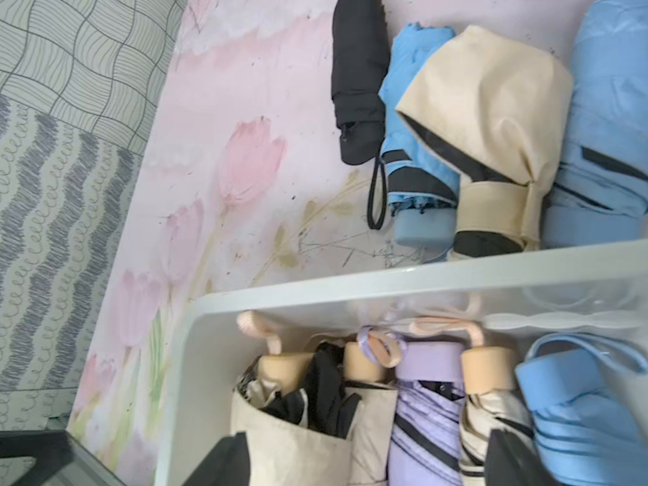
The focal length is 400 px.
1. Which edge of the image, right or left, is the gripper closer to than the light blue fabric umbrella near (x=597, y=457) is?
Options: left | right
left
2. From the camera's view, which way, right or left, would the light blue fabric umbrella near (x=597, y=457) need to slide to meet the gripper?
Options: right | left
left
